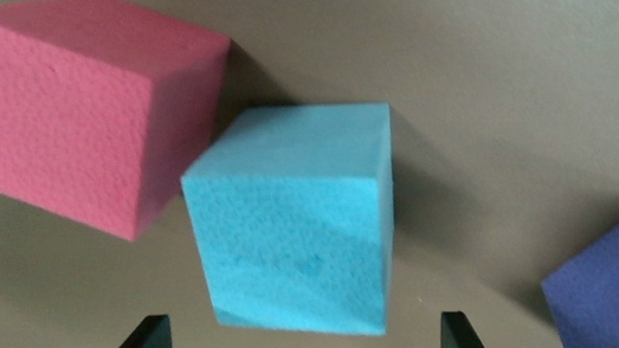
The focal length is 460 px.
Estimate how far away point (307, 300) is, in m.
0.141
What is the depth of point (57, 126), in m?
0.134
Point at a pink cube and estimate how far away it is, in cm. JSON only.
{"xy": [91, 90], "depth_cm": 12.7}
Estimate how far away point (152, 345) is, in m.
0.132
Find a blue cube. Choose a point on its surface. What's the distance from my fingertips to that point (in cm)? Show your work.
Where the fingertips would meet: at (307, 318), depth ≈ 16.4 cm
Blue cube: at (289, 197), depth ≈ 12.7 cm
Ahead = object depth − fingertip depth = 12.7 − 16.4 = -3.7 cm
Right of the fingertips ≈ -0.3 cm
Down from the fingertips ≈ -4.7 cm
Distance = √(ahead² + right² + down²) = √((-3.7)² + (-0.3)² + (-4.7)²) = 6.0 cm
